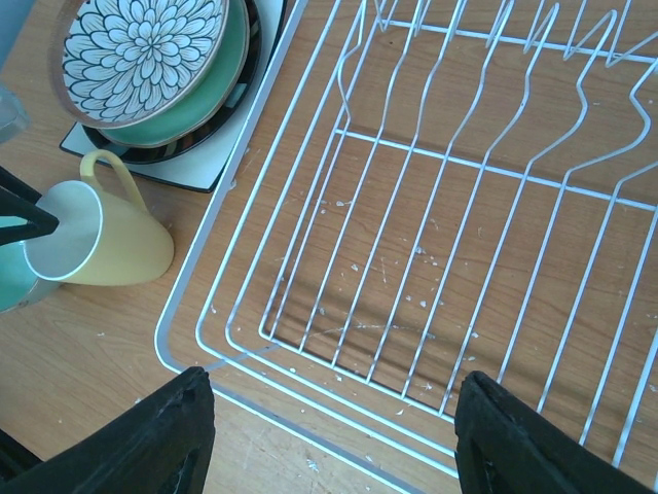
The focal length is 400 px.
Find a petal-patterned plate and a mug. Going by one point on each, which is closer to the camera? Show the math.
Petal-patterned plate: pixel (126, 57), depth ≈ 40.8 cm
Mug: pixel (108, 242), depth ≈ 30.9 cm
Depths: 30.9 < 40.8
Answer: mug
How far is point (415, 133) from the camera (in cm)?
35.2
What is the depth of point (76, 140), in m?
0.439
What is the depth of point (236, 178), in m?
0.399
